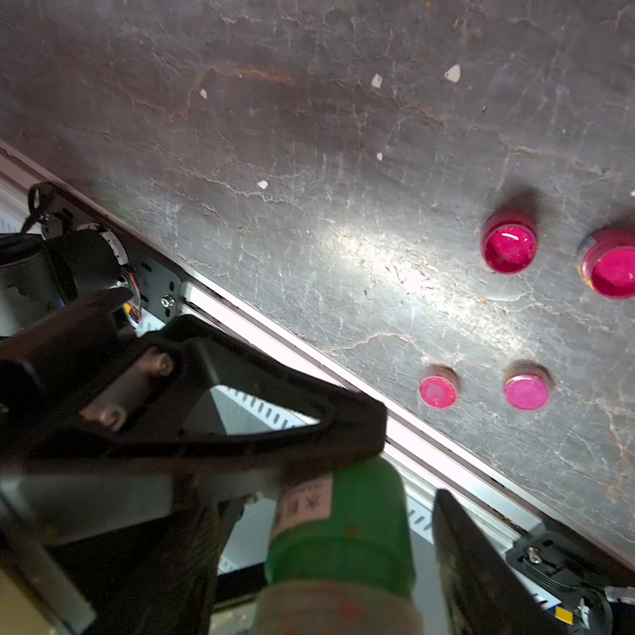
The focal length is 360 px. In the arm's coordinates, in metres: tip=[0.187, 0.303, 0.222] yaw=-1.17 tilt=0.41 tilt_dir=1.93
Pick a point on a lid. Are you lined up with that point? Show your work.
Lid: at (337, 610)
Spot straight below the gripper: (441, 264)
Gap right in the image ≈ 0.012 m (measured parallel to the ground, though from here the point appears left of the landing spot)
Gap up in the image ≈ 0.016 m (measured parallel to the ground, though from here the point appears below the landing spot)
Image right, in the arm's axes = (cos(yaw), sin(yaw)) = (cos(-1.17), sin(-1.17)) = (0.390, -0.921)
Image up, in the arm's axes = (-sin(yaw), cos(yaw)) = (0.921, 0.390)
Move = gap right × image right + gap up × image up = 0.012 × (0.390, -0.921) + 0.016 × (0.921, 0.390) = (0.019, -0.005) m
New position = tip + move = (0.187, 0.303) + (0.019, -0.005) = (0.206, 0.298) m
Length of the move = √(0.019² + (-0.005)²) = 0.01965 m
Lined up (within 0.02 m)? 0.01965 < 0.02, so yes
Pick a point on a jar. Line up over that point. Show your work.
Jar: at (342, 527)
Spot straight below the gripper: (441, 264)
Gap right in the image ≈ 0.009 m (measured parallel to the ground, though from here the point appears left of the landing spot)
Gap up in the image ≈ 0.019 m (measured parallel to the ground, though from here the point appears below the landing spot)
Image right, in the arm's axes = (cos(yaw), sin(yaw)) = (cos(-1.17), sin(-1.17)) = (0.390, -0.921)
Image up, in the arm's axes = (-sin(yaw), cos(yaw)) = (0.921, 0.390)
Move = gap right × image right + gap up × image up = 0.009 × (0.390, -0.921) + 0.019 × (0.921, 0.390) = (0.021, -0.001) m
New position = tip + move = (0.187, 0.303) + (0.021, -0.001) = (0.208, 0.302) m
Length of the move = √(0.021² + (-0.001)²) = 0.021 m
Already lined up (within 0.02 m)? 0.021 ≥ 0.02, so no
